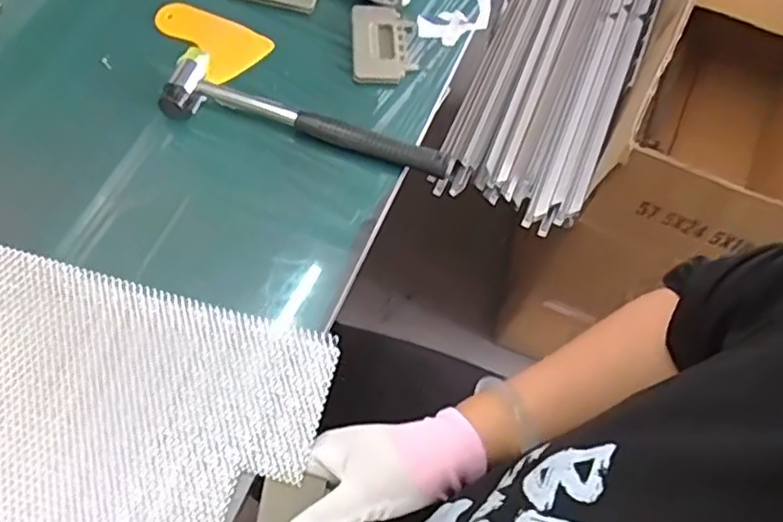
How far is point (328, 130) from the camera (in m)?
0.523
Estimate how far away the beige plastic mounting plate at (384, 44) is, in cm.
58.3
